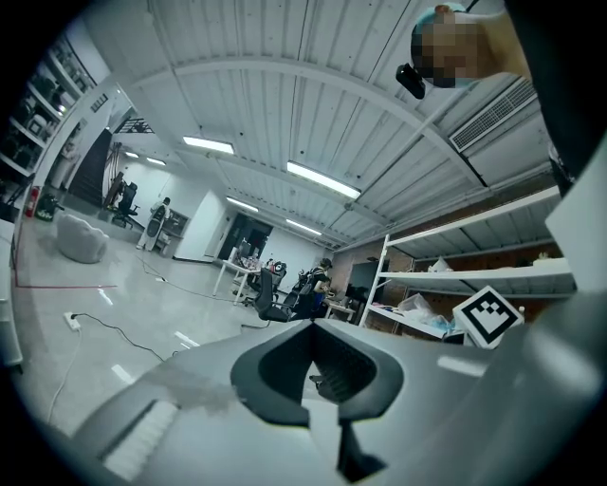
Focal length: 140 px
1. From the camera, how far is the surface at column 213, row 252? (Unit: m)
~4.527m
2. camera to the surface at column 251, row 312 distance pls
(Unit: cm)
~238.0cm
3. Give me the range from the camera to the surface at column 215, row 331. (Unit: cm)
~135.5cm
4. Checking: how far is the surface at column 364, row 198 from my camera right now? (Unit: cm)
~252.0cm
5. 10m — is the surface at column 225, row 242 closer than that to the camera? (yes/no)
yes
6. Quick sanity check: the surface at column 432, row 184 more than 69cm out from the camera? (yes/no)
yes
